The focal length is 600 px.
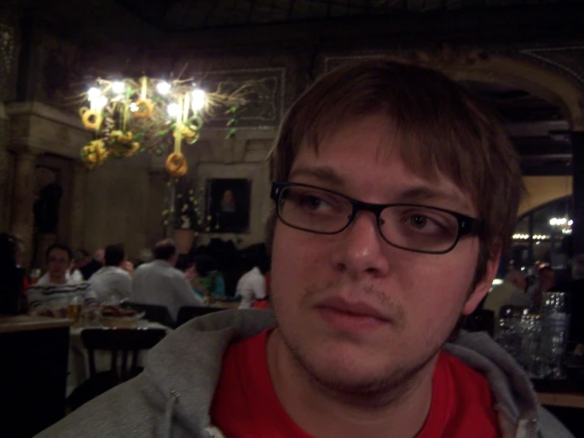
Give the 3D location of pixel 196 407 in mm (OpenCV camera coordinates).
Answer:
(-154, 305, 965)

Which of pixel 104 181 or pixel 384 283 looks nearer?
pixel 384 283

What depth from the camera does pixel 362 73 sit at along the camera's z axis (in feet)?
3.62

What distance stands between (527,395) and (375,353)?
19.5 inches

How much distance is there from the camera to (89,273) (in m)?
7.10

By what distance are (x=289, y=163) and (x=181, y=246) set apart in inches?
277

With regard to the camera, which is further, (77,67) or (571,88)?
(77,67)

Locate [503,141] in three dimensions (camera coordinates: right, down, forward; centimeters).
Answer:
(41, -15, 115)

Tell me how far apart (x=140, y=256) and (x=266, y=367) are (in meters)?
8.24

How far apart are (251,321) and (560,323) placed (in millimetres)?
1423

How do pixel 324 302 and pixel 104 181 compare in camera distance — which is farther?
pixel 104 181

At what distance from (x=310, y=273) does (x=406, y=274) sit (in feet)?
0.51

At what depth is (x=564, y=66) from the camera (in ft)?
22.4

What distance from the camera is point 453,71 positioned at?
23.6ft

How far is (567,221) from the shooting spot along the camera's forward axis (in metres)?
14.4

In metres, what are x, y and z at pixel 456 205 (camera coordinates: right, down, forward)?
(0.29, -0.02, 1.04)

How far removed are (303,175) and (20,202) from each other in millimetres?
7982

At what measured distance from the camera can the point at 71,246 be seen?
906 centimetres

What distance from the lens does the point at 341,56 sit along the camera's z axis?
297 inches

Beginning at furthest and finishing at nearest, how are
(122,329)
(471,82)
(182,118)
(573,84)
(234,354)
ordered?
(471,82)
(573,84)
(182,118)
(122,329)
(234,354)

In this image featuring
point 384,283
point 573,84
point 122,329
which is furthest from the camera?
point 573,84

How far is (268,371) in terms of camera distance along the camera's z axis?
111cm

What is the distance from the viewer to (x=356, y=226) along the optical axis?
968mm
